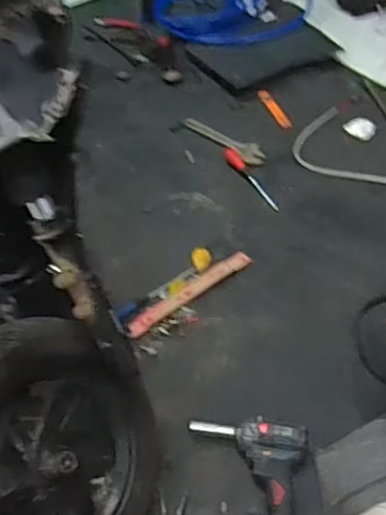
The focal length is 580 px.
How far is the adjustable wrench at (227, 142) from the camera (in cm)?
155.8
